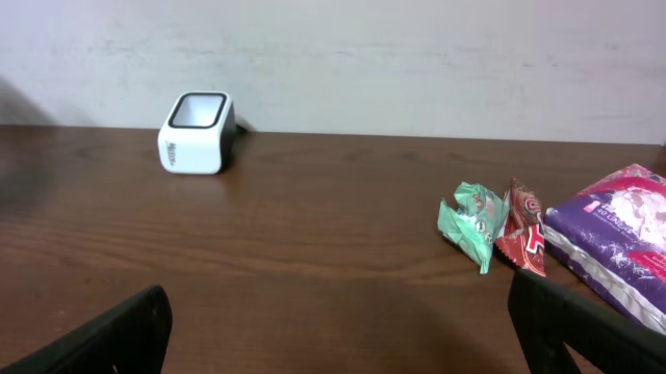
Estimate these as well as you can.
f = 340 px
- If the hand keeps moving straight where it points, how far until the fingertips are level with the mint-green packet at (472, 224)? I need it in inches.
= 8.3
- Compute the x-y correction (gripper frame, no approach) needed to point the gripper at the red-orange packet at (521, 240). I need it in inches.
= right: 6.9 and down: 4.1
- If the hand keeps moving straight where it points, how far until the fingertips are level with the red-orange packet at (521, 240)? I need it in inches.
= 7.5
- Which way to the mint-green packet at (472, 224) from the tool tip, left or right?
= right
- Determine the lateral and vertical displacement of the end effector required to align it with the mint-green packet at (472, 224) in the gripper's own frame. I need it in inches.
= right: 5.4 and down: 3.9
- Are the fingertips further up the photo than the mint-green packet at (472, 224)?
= no
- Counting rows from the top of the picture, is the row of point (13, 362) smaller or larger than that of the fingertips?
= larger
